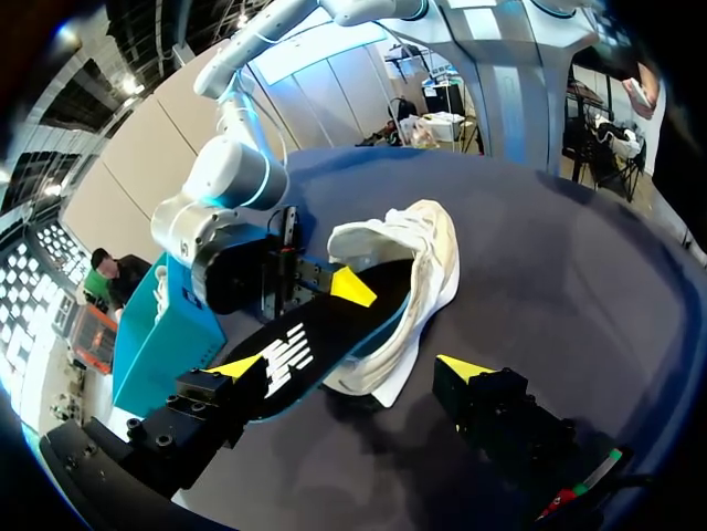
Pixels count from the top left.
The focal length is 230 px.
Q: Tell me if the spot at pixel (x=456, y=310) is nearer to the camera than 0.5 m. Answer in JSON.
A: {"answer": true}
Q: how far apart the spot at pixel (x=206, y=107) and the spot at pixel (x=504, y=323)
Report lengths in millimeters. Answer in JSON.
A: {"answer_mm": 2368}
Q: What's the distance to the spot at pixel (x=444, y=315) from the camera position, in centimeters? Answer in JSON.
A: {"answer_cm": 26.7}
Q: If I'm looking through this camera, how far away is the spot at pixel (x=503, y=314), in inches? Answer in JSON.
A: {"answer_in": 9.2}
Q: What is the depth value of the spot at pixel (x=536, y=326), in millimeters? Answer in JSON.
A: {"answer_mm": 204}
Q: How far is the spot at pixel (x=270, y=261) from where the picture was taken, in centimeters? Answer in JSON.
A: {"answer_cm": 21.7}
